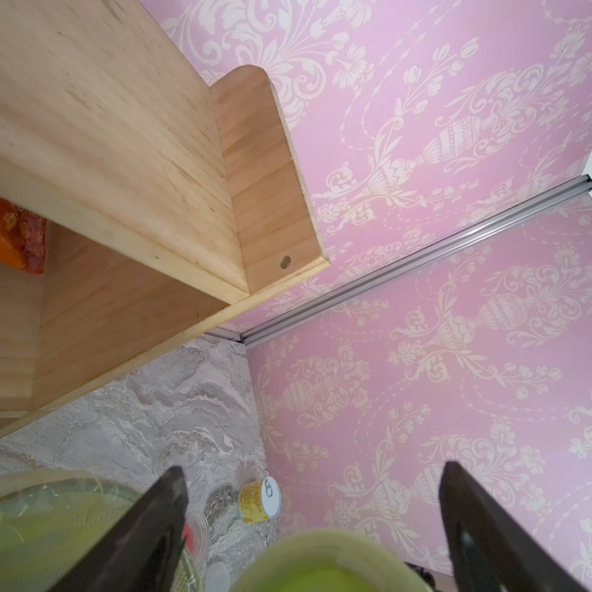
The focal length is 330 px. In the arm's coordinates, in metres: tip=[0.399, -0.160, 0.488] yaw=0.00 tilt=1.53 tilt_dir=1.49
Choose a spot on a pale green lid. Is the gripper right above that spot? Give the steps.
Pale green lid: pixel (331, 563)
Going straight down, the gripper lands at: (197, 519)
Offset right in the image ≈ 0.020 m
Offset up in the image ≈ -0.011 m
Image right, in the arm's axes = (cos(yaw), sin(yaw)) = (cos(0.00), sin(0.00)) = (1.000, 0.000)
Image up, in the arm's axes = (-sin(yaw), cos(yaw)) = (0.000, 1.000)
Move = offset right · image right + offset up · image up = 0.020 · (1.000, 0.000) + (-0.011) · (0.000, 1.000) = (0.020, -0.011) m
Target = tip + move = (0.399, -0.160) + (0.020, -0.011) = (0.419, -0.171) m
Distance to move = √(0.020² + (-0.011)²) = 0.023 m
Lined up (within 0.02 m)? 0.023 ≥ 0.02, so no
